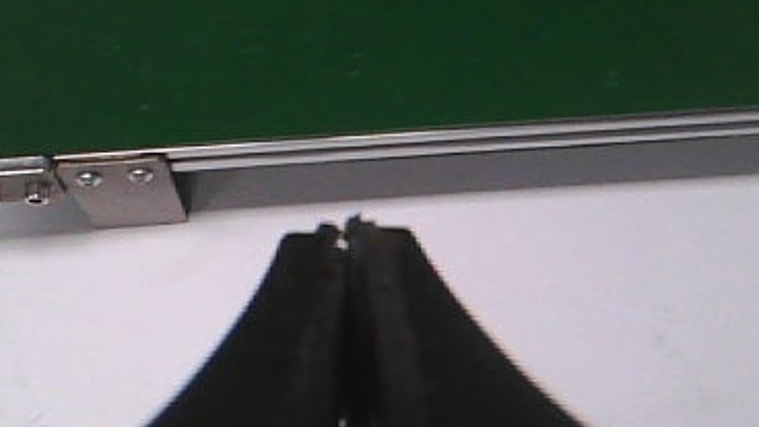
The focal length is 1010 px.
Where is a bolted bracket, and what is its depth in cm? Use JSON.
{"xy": [120, 192], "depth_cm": 33.1}
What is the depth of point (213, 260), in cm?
36.4
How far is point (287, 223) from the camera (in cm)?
37.1
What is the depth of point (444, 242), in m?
0.37
